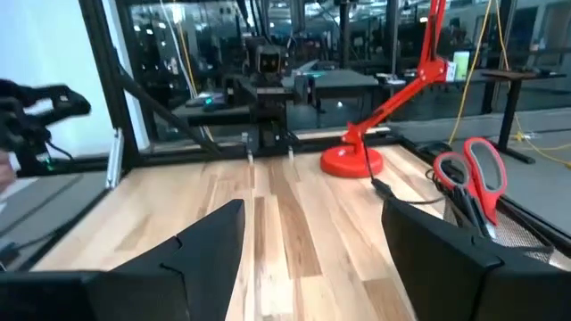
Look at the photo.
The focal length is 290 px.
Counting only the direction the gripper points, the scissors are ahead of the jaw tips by 7 inches.
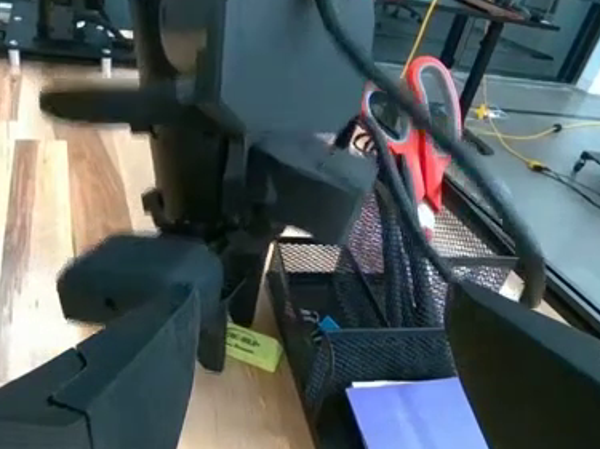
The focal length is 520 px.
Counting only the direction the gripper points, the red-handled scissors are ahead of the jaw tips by 8 inches.
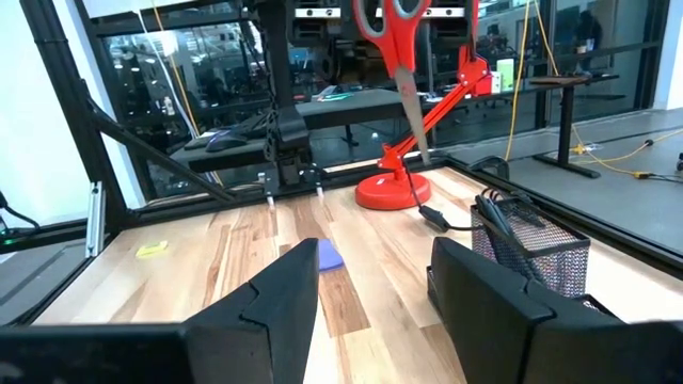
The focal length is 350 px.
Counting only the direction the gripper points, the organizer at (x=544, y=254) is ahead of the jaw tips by 6 inches.
